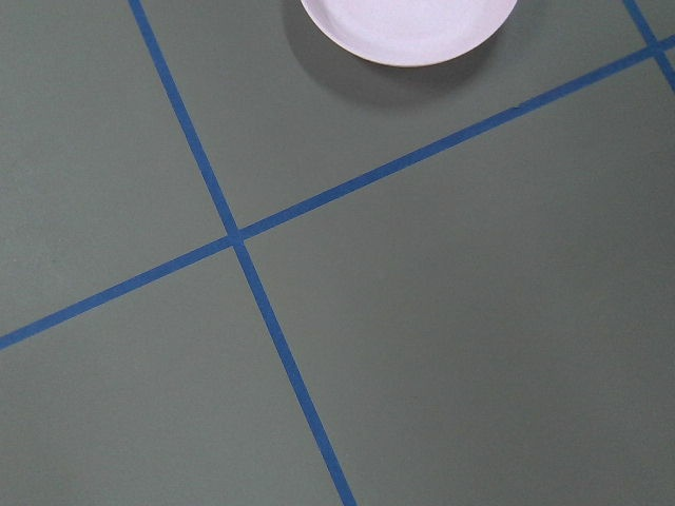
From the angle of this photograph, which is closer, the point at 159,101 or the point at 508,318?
the point at 508,318

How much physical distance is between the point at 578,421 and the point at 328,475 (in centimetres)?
21.1

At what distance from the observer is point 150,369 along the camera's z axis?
0.416 m

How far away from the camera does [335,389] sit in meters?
0.411

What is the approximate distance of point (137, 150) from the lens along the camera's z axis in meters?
0.436

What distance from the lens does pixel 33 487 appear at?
16.10 inches

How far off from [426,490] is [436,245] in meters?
0.203

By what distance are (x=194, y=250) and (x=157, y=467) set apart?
0.184 metres

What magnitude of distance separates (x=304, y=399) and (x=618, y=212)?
31.1cm

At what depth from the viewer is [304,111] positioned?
1.427 ft

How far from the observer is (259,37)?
0.443 m

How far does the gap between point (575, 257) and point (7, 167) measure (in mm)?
505

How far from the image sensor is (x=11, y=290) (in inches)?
16.78

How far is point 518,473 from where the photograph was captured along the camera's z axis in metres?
0.400

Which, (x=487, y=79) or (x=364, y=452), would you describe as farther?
(x=487, y=79)

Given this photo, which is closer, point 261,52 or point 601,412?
point 601,412

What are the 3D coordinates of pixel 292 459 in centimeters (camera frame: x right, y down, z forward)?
(-3.7, 16.9, 40.6)

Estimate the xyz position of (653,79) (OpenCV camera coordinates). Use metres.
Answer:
(0.279, -0.155, 0.430)

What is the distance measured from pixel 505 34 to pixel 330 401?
0.357 metres

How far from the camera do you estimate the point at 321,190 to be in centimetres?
42.8

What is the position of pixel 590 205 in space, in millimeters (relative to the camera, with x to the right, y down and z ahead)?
(217, -43, 420)
